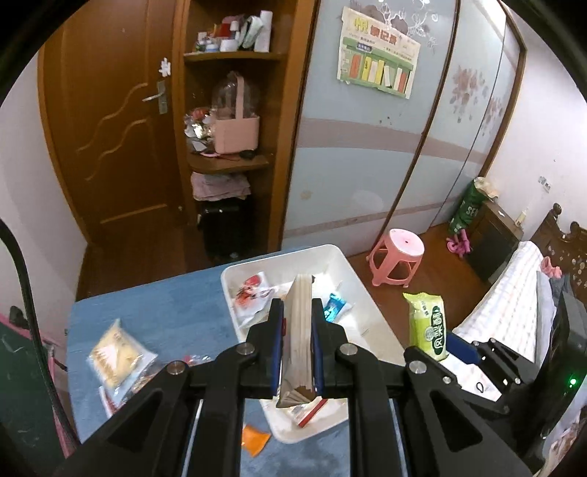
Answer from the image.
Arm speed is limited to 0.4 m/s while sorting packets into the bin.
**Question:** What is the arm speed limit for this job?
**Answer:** 0.4 m/s

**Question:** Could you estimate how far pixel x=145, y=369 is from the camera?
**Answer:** I'd say 28.5 cm.

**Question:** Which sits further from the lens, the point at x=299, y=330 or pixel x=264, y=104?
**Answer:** Pixel x=264, y=104 is further away.

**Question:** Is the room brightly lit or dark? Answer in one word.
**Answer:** Bright

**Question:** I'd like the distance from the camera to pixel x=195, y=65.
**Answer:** The camera is 77.9 cm from pixel x=195, y=65.

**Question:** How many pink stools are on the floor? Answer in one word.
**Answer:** One

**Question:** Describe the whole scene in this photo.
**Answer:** Black robot arms reach over a blue surface in a bedroom, with a white bin holding a few packaged items and more packets lying beside it. One arm holds a green packet on the right. Behind them are a brown door, open shelves, a wardrobe with a calendar on it, a pink stool and part of a bed.

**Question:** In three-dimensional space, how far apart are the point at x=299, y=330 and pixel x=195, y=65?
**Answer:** Roughly 127.6 cm.

